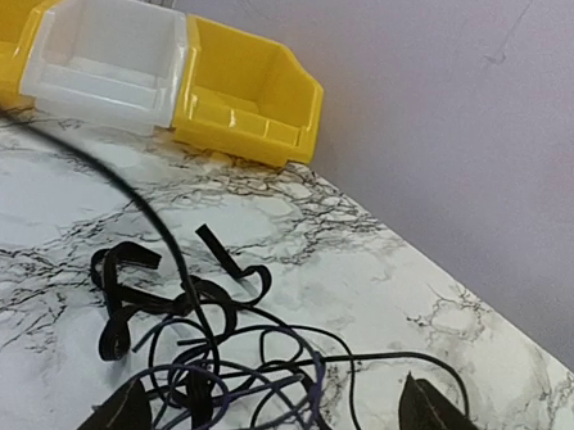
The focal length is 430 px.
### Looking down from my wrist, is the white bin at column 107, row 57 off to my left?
yes

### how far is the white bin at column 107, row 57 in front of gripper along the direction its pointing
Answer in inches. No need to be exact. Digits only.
15

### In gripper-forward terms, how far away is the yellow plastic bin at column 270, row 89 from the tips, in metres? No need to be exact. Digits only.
0.40

